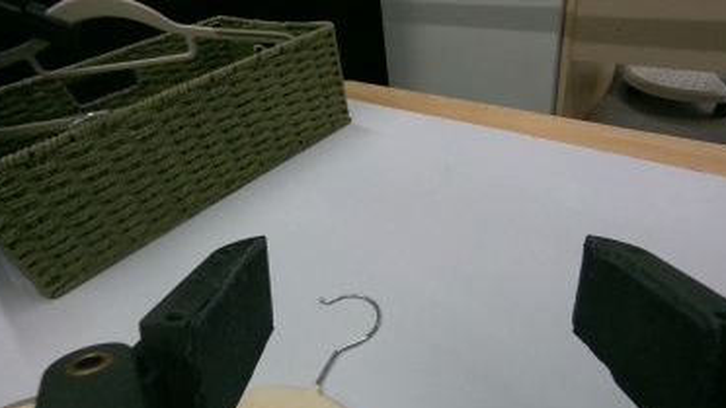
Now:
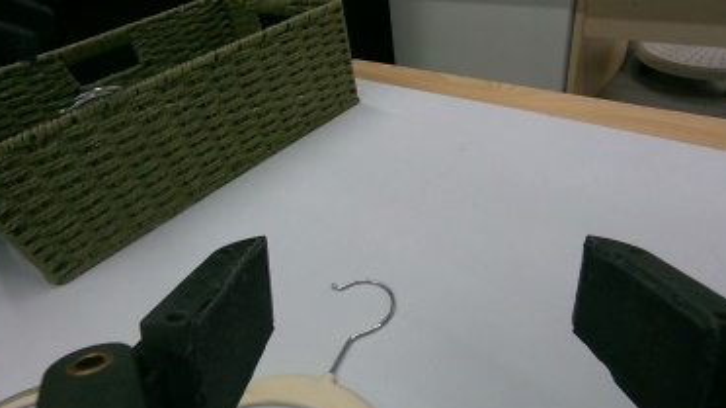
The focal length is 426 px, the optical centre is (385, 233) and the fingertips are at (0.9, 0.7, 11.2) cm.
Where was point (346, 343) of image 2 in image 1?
[332, 355]
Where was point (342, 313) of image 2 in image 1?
[329, 326]
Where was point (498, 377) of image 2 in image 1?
[483, 386]
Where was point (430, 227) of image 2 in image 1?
[417, 243]
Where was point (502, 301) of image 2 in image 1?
[488, 313]
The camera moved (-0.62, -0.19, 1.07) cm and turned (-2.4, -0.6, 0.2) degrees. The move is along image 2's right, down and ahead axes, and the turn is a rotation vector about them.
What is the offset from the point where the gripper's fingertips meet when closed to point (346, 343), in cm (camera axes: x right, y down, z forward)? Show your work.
Match in image 1: (332, 355)
Lens distortion: small
With the camera's turn undone = (332, 355) rotated by (2.4, 0.6, -0.2) degrees = (337, 336)
Parallax in x = 337 - 346 = -9 px, too small to triangulate
Depth by eye ≈ 26.8 cm
Right of the camera = (x - centre x) · depth / focal length = (346 - 385) · 26.8 / 426 = -2.5 cm
Down from the camera = (y - centre y) · depth / focal length = (343 - 233) · 26.8 / 426 = 6.9 cm
From the fingertips = (right, down, depth) - fingertips = (-2.5, 6.9, 26.8) - (0.9, 0.7, 11.2) = (-3.4, 6.2, 15.6) cm
Is that point where the fingertips would close? no
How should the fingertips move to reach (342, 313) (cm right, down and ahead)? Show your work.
Match in image 1: (329, 326)
Lens distortion: small
With the camera's turn undone = (329, 326) rotated by (2.4, 0.6, -0.2) degrees = (334, 308)
Parallax in x = 334 - 342 = -8 px, too small to triangulate
Depth by eye ≈ 28.9 cm
Right of the camera = (x - centre x) · depth / focal length = (342 - 385) · 28.9 / 426 = -2.9 cm
Down from the camera = (y - centre y) · depth / focal length = (313 - 233) · 28.9 / 426 = 5.4 cm
From the fingertips = (right, down, depth) - fingertips = (-2.9, 5.4, 28.9) - (0.9, 0.7, 11.2) = (-3.8, 4.7, 17.7) cm
Is that point where the fingertips would close? no
